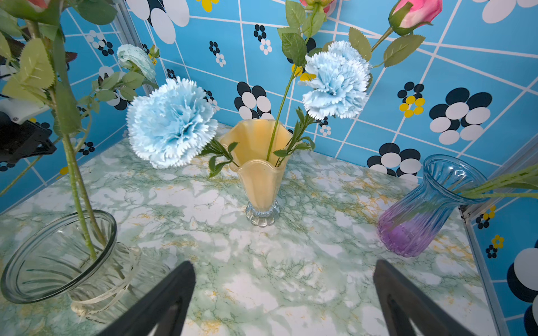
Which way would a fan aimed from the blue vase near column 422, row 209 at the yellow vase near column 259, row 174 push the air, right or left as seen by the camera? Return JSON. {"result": "left"}
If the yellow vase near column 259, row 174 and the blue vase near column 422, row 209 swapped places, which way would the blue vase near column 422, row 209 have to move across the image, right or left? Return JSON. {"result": "left"}
